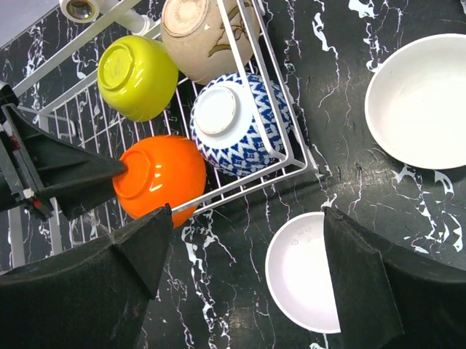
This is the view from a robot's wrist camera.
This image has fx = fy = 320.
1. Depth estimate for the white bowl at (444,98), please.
approx. 0.301 metres
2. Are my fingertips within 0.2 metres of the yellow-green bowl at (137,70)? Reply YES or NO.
NO
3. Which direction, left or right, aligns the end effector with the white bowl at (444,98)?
right
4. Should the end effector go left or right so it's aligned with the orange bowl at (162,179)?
left
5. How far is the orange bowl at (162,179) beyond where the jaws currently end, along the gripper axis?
approx. 0.133 metres
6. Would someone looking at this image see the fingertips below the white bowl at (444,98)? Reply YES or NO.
YES
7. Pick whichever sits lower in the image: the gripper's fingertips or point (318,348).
point (318,348)
